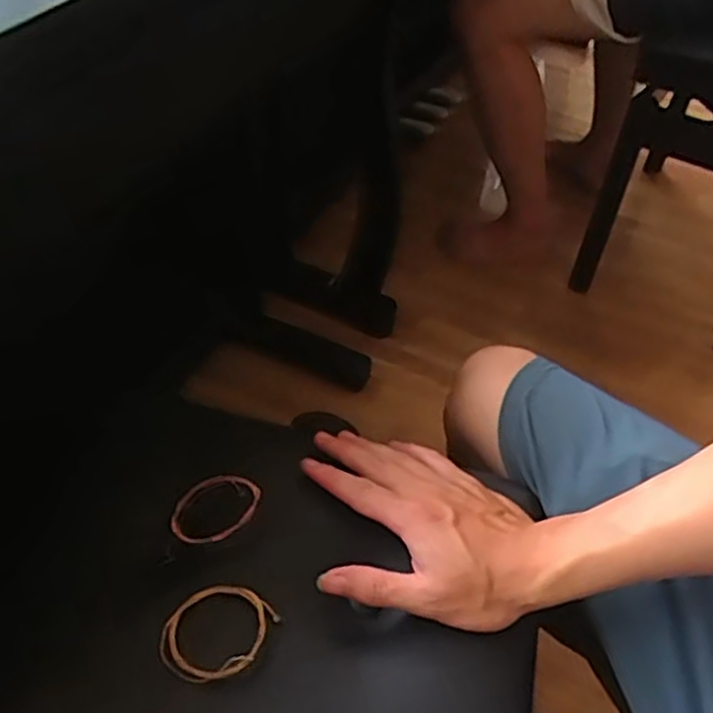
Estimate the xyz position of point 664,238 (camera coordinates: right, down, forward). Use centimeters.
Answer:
(73.5, -28.2, 175.8)

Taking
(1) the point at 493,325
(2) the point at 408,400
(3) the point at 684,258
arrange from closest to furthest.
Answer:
1. (2) the point at 408,400
2. (1) the point at 493,325
3. (3) the point at 684,258

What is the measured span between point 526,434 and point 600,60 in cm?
170.1

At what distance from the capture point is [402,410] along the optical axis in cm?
128.2

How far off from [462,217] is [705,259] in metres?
0.56

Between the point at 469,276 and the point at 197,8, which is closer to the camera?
the point at 197,8

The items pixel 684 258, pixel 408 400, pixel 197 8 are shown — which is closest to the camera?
pixel 197 8

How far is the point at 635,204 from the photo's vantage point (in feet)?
6.17

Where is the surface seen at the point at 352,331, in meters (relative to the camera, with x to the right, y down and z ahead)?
(-0.007, -0.046, 1.361)

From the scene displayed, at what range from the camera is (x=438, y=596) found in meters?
0.42

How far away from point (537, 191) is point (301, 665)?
135.4 centimetres

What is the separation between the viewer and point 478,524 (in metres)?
0.45

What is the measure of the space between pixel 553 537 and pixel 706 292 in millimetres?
1331

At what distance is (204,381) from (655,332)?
2.945ft

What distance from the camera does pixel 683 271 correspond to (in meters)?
1.65

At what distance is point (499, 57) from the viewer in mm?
1311

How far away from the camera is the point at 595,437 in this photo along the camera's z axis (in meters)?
0.53

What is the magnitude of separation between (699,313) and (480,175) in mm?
675

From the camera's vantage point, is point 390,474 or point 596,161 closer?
point 390,474

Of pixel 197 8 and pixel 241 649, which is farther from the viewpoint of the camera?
pixel 197 8

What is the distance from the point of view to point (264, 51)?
0.67m

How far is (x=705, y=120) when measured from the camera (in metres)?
1.20

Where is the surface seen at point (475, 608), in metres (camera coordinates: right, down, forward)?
(0.069, 0.145, 0.422)
